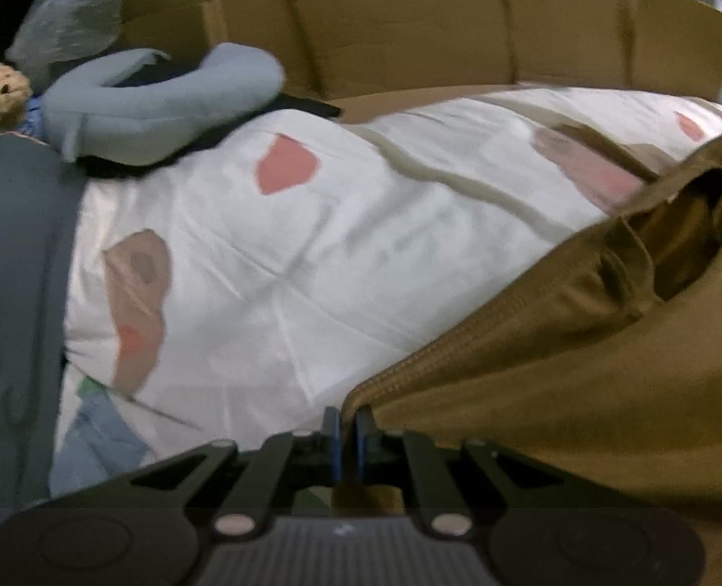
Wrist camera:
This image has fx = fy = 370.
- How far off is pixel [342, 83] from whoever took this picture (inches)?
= 19.6
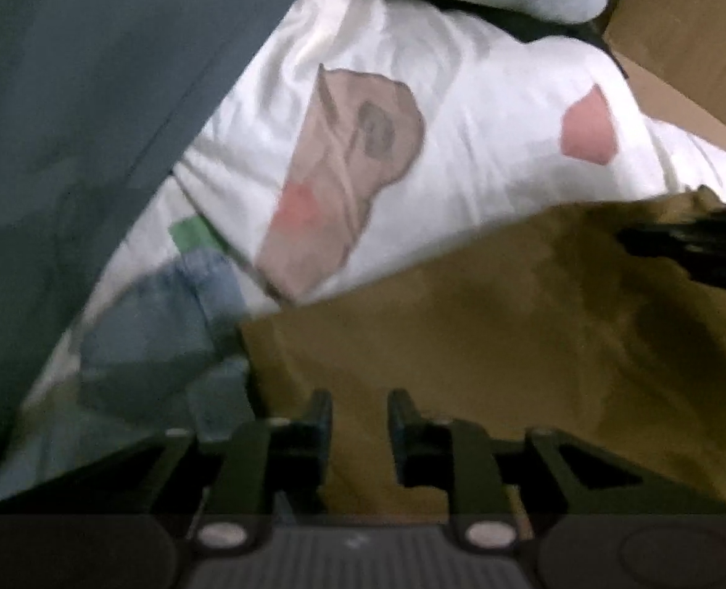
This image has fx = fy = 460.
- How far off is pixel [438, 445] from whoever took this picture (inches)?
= 4.0
